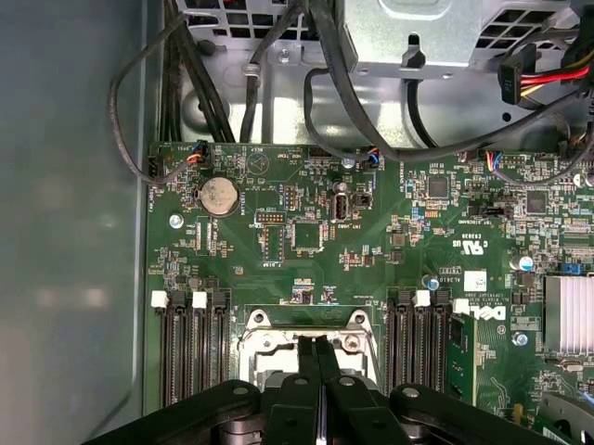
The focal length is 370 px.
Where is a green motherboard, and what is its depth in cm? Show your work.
Position in the image: (300, 235)
Opposite edges: (147, 276), (545, 290)
Apparent size = sqrt((545 - 147)^2 + (290 - 276)^2) = 398 px
Actual size: about 23.0 cm
Depth = focal length * actual size / apparent size = 370 * 23.0 / 398 = 21.4 cm
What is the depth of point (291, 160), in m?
0.209
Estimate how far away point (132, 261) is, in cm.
19.5
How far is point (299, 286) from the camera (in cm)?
20.8
